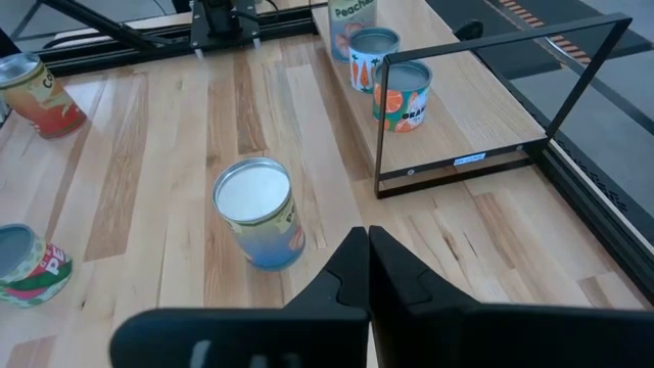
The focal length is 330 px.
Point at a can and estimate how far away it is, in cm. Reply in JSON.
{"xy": [252, 193], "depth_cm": 28.5}
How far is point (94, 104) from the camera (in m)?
0.54
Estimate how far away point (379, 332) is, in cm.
8.2
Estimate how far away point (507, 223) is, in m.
0.36
